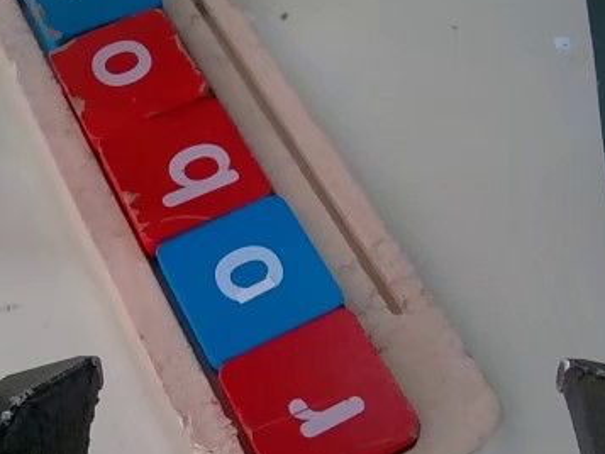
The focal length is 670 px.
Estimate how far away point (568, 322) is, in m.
0.150
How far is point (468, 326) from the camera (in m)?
0.148
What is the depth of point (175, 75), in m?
0.160
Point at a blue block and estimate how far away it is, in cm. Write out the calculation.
Location: (246, 276)
Endpoints: (181, 310), (311, 245)
Span in the image = √((311 - 181)² + (310 - 245)²) = 145 px
Physical span ≈ 3.1 cm
Distance = focal length × physical span / span in the image = 670 × 3.1 / 145 = 14.3 cm
